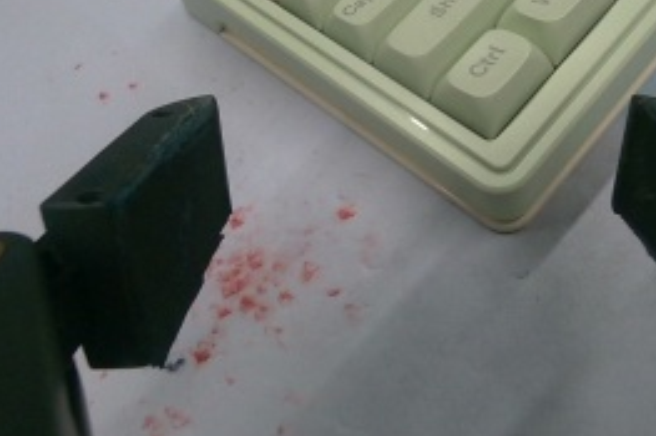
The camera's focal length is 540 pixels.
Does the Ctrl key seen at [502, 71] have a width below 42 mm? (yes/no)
yes
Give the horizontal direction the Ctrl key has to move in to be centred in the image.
left
